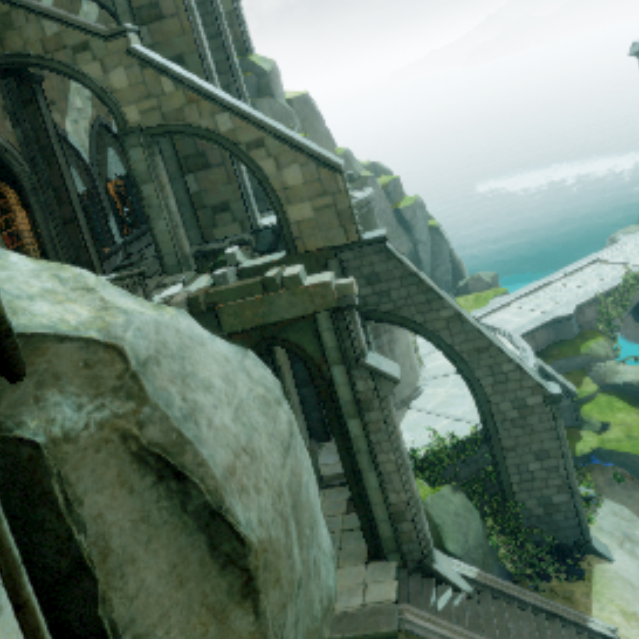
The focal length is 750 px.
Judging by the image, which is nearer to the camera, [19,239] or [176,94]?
[176,94]

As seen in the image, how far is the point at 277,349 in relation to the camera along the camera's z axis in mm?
26518

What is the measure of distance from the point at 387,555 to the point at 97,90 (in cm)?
1543

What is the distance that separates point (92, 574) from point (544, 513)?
23.5m

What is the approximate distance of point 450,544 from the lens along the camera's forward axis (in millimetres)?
22903

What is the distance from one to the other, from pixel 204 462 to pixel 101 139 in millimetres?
27618

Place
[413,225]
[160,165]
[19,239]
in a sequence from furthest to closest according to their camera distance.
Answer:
[413,225] > [19,239] > [160,165]

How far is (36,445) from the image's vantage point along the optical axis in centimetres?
278

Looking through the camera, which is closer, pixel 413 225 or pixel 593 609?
pixel 593 609

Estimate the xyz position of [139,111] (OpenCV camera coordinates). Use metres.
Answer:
(-5.42, -6.29, 21.47)

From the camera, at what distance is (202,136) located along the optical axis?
21.7 metres

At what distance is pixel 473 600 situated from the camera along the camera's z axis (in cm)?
2085

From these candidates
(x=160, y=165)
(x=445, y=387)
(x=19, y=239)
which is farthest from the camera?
(x=445, y=387)

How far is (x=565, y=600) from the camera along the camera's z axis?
23.1m

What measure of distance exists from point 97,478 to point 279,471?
0.94 meters

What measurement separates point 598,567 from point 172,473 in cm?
2385

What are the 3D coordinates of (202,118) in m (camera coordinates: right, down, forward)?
(-3.49, -6.02, 21.36)

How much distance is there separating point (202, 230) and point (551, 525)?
49.1 ft

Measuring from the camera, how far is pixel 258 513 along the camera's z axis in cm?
330

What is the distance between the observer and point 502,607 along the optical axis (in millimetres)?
21047

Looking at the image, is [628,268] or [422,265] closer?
[628,268]

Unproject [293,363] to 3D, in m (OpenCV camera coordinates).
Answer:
(-1.01, 1.44, 27.81)

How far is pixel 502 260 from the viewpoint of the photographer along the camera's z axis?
250 feet
